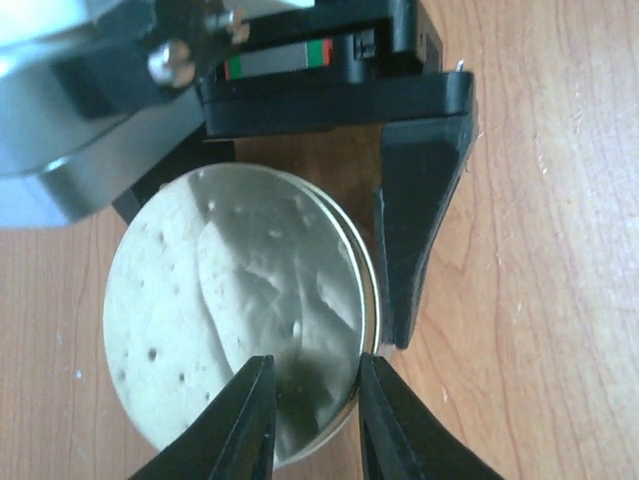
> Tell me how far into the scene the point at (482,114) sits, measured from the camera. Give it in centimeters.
The range from the camera to the point at (482,114) is 15.4 cm.
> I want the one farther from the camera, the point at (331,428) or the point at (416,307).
Measured from the camera, the farther of the point at (331,428) and the point at (416,307) is the point at (416,307).
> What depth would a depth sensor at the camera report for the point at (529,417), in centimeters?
Measured from the camera, the point at (529,417) is 13.2 cm away.
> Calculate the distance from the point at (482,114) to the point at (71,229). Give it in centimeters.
The point at (482,114) and the point at (71,229) are 22.2 cm apart.
